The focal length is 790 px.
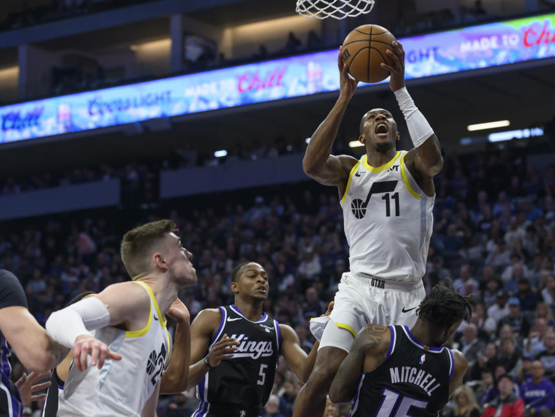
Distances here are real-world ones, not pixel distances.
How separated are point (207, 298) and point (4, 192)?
570 inches

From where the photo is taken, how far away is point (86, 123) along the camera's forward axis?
25.8 metres

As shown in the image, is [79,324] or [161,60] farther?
[161,60]

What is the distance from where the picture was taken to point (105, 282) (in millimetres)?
20956

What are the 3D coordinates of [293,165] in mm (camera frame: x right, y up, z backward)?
(462, 1283, -23324)

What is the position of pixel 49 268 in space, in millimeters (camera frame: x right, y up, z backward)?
(-7177, -1891, -24585)

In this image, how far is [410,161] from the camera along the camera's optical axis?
19.0 feet

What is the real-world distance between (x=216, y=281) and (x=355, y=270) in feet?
40.2

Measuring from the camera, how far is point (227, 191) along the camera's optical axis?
2476cm

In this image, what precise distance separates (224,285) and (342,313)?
12.8 meters

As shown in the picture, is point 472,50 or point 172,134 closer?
point 472,50

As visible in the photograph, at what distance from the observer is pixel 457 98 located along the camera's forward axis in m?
22.4

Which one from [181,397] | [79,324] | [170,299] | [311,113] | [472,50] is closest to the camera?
[79,324]

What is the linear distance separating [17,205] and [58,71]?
5381mm

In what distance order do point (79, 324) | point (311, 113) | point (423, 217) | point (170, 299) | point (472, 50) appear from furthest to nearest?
point (311, 113) → point (472, 50) → point (423, 217) → point (170, 299) → point (79, 324)

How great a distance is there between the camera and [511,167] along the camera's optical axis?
63.0 ft

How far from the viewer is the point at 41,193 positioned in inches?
1101

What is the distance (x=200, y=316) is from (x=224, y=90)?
1677 centimetres

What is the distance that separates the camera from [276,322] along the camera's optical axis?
7.35m

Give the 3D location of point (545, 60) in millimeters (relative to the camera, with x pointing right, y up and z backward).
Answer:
(6372, 3503, -18798)

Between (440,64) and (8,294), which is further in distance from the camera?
(440,64)

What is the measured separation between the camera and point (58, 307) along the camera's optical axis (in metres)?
19.8

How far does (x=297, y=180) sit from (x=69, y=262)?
715 cm
